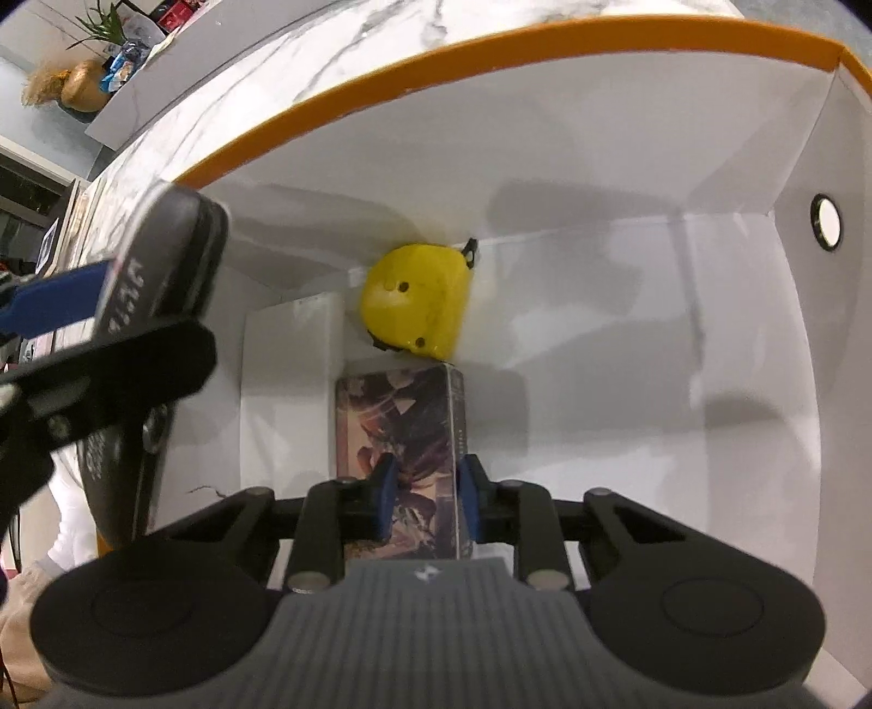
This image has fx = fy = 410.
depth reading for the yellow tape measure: 18.7cm.
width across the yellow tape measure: 5.2cm.
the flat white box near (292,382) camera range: 19.5cm.
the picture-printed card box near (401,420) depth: 17.4cm.
